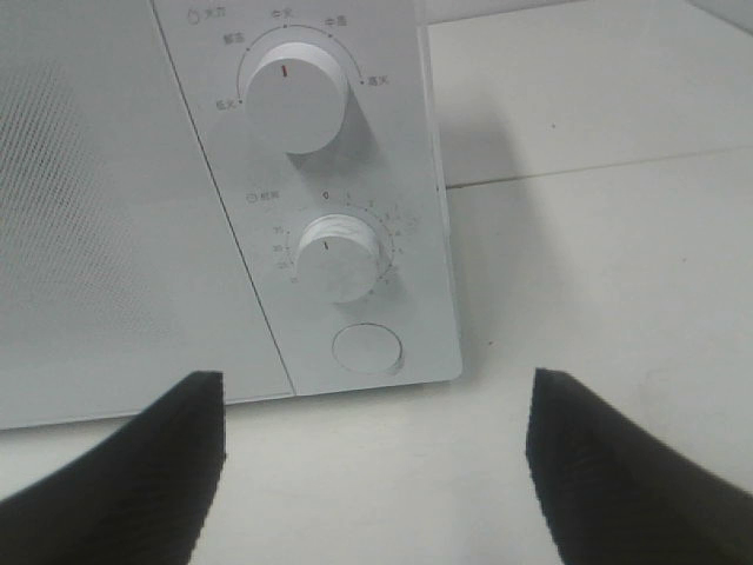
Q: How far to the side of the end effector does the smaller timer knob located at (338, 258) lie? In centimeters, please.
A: In the left-right direction, the smaller timer knob located at (338, 258) is displaced from the claw by 1.4 cm left.
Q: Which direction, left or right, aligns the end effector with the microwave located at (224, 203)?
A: The side of the gripper that the microwave located at (224, 203) is on is the left.
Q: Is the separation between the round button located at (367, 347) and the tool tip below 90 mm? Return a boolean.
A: False
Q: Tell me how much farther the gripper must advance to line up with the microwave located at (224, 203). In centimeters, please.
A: Moving straight along its axis, the tool tip reaches the level of the microwave located at (224, 203) after 14.9 cm.
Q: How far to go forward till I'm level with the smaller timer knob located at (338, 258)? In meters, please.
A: The forward offset of the smaller timer knob located at (338, 258) from the gripper's fingertips along the tool axis is 0.133 m.
